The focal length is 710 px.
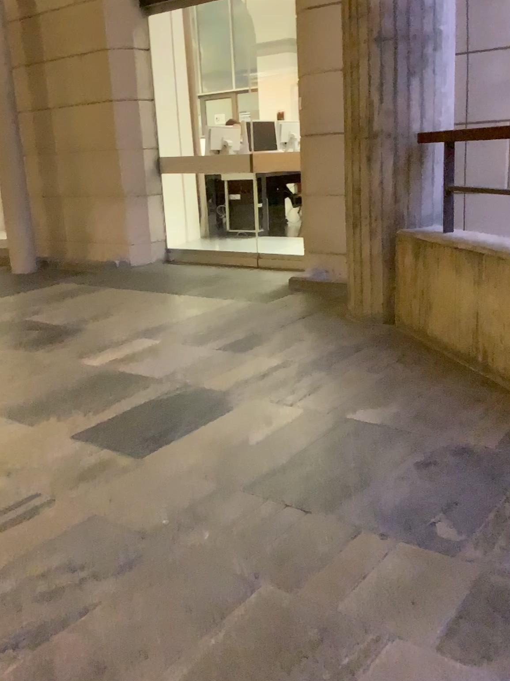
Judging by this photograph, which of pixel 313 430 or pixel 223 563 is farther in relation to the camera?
pixel 313 430

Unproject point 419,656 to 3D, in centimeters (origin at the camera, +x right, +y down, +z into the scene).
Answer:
(30, 57, 131)

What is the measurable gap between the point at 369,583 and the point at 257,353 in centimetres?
175

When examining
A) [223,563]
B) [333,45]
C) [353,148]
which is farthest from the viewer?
[333,45]

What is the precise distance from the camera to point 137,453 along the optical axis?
2.23m

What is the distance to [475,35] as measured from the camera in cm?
389

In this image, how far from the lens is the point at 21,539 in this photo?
69.2 inches

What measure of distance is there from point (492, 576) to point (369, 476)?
53 centimetres

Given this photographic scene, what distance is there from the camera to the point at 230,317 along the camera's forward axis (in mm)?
3892

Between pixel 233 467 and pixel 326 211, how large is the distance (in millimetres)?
2836

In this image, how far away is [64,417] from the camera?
2570 millimetres

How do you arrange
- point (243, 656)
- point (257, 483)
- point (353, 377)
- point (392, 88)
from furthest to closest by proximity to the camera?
1. point (392, 88)
2. point (353, 377)
3. point (257, 483)
4. point (243, 656)

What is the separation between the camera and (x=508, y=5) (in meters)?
3.74

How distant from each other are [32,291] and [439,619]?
4089 millimetres

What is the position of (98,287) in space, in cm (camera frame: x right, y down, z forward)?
(-109, -37, 488)

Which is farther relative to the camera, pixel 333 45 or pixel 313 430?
pixel 333 45

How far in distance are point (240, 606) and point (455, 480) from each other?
768 millimetres

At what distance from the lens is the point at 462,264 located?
2872 mm

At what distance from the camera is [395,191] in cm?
339

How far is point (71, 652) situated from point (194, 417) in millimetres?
1200

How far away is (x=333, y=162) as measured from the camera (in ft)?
14.6

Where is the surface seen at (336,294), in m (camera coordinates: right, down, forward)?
(0.50, -0.28, 4.36)

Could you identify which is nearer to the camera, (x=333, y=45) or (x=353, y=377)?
(x=353, y=377)
